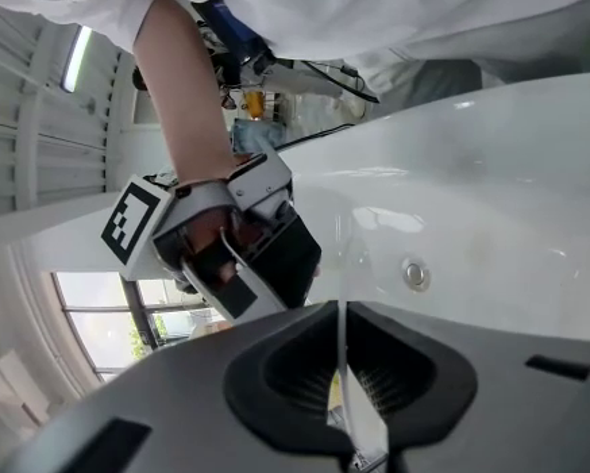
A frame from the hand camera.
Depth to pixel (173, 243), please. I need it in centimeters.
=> 13.7 centimeters
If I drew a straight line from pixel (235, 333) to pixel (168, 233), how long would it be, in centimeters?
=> 8.7 centimeters
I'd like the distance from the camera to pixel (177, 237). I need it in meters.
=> 0.137 meters
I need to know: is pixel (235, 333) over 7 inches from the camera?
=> no
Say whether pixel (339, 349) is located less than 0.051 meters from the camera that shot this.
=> no
